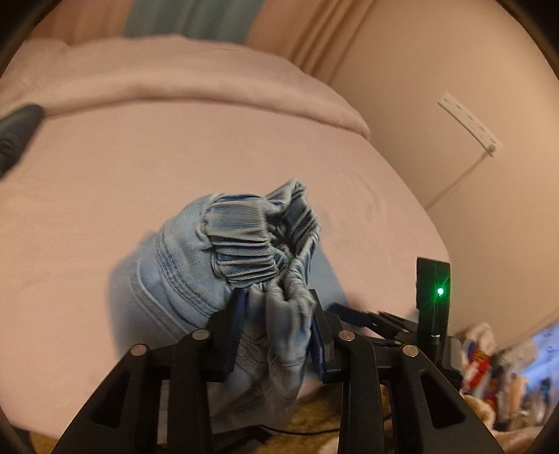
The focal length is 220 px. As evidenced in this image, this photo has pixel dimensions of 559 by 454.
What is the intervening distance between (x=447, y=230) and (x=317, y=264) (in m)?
0.925

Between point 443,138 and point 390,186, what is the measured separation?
1.879 feet

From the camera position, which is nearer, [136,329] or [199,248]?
[199,248]

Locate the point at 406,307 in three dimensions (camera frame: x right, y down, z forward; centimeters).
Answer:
(23.5, 12.9, 33.4)

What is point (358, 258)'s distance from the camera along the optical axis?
1.155 ft

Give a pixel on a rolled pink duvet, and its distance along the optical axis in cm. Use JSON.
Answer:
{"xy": [196, 87], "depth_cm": 44.4}

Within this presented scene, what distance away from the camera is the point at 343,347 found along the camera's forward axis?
0.071 metres

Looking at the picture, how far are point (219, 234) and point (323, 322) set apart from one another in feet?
0.246

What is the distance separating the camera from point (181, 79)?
1.350 ft

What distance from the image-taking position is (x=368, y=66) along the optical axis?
976 mm

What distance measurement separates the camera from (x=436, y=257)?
0.495m

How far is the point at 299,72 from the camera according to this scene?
0.871m

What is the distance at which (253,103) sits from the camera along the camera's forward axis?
0.554 metres

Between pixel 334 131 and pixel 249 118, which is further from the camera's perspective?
pixel 334 131

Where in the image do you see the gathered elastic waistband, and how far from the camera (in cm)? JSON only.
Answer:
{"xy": [252, 238], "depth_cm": 11.9}

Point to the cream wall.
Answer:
(420,75)

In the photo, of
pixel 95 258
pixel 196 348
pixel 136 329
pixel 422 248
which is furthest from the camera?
pixel 422 248

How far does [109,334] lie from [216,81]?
61.8 cm

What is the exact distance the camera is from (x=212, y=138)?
1.298 feet

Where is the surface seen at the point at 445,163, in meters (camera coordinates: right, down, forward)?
(0.802, -0.356, 0.763)
